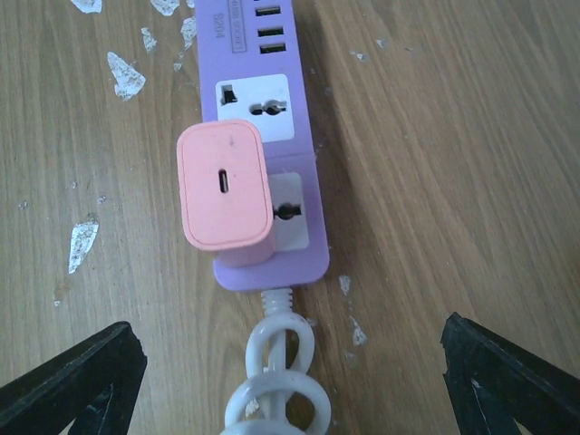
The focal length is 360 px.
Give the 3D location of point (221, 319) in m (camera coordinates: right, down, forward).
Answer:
(-0.034, 0.048, 0.171)

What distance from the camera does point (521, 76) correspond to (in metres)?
0.196

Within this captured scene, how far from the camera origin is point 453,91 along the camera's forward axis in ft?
0.640

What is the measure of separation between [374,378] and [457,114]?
5.65 inches

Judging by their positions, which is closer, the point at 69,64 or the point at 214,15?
the point at 214,15

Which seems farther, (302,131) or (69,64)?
(69,64)

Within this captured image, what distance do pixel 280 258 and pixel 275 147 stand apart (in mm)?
50

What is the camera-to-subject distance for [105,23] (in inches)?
8.30

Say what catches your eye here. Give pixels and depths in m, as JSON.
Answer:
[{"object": "pink plug", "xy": [227, 187], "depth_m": 0.111}, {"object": "purple strip", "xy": [304, 263], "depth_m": 0.145}]

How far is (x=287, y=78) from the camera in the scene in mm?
165

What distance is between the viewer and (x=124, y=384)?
0.085 meters

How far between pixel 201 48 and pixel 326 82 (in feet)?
0.228

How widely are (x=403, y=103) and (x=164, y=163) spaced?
0.440 ft

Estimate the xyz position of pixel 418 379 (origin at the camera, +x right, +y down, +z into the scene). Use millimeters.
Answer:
(59, 74, 163)

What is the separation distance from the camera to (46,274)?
178 millimetres

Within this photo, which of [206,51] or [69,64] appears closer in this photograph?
[206,51]

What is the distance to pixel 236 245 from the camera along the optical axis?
0.105m

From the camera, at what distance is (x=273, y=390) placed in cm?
13.6
